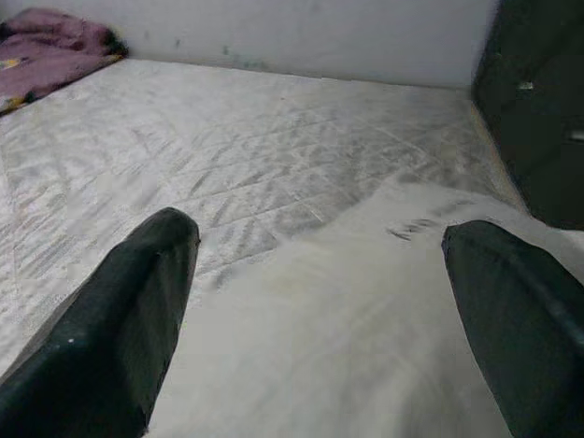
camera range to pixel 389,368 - 0.296 m
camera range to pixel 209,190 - 0.760 m
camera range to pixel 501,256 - 0.079 m
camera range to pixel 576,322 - 0.061 m
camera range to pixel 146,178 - 0.786 m
